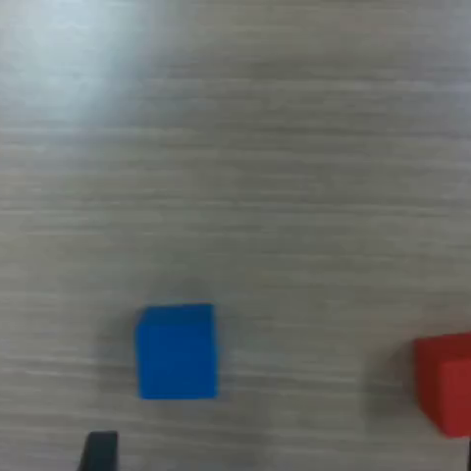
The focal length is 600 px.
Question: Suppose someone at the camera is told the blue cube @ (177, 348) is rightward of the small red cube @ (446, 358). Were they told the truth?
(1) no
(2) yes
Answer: (1)

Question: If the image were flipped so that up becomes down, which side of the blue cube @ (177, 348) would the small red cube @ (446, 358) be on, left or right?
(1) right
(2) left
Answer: (1)

